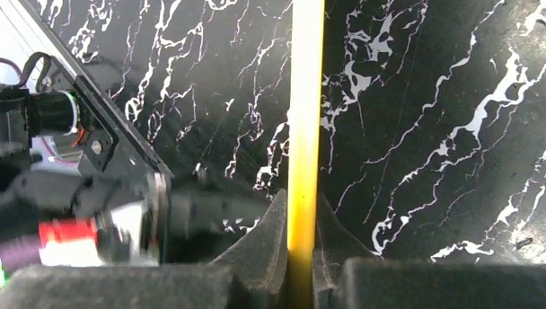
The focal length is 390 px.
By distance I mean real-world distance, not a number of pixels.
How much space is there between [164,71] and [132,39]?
0.07 m

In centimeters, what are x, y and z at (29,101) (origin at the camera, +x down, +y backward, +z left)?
(-7.1, -54.0, 32.2)

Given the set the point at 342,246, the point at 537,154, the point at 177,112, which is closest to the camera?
the point at 342,246

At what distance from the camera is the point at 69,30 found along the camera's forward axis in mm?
581

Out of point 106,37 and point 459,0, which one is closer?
point 459,0

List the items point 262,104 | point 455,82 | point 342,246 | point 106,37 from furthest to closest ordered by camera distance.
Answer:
point 106,37, point 262,104, point 455,82, point 342,246

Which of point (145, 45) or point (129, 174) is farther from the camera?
point (129, 174)

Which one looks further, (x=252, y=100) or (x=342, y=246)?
(x=252, y=100)

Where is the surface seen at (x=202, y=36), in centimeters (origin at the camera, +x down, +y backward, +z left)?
(-12.8, -42.7, 7.6)

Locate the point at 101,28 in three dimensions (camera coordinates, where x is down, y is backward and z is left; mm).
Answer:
(-169, -535, 229)

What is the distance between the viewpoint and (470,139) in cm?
28.3

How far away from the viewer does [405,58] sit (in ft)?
0.99

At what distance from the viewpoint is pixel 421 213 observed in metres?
0.32

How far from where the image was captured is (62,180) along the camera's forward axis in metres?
0.28

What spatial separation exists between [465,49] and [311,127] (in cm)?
24.3

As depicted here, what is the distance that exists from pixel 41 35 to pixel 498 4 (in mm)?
646

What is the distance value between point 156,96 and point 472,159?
1.206 ft

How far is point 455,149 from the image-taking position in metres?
0.29

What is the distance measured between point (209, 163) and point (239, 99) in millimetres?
89

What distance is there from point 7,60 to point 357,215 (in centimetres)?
68.3

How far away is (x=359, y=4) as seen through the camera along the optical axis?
31.6 centimetres

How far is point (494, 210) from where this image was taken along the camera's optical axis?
28.1 cm

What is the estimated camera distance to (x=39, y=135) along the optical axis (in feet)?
1.83
